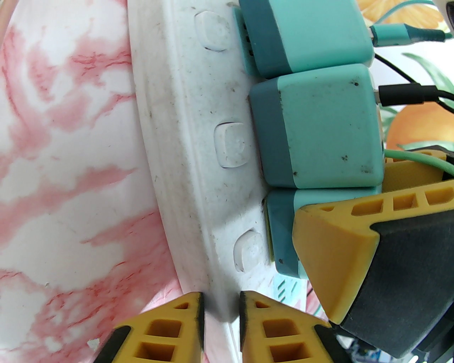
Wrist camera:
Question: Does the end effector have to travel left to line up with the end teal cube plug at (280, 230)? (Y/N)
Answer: N

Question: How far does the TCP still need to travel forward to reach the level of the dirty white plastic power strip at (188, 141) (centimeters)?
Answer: 0.6 cm

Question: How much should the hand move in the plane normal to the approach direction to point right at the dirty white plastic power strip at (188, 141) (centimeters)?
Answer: left: 0.4 cm / up: 6.1 cm

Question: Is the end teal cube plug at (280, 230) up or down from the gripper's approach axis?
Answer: up

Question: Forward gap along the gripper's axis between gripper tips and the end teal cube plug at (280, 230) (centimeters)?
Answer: 1.1 cm

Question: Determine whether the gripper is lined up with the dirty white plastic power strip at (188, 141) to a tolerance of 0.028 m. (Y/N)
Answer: N

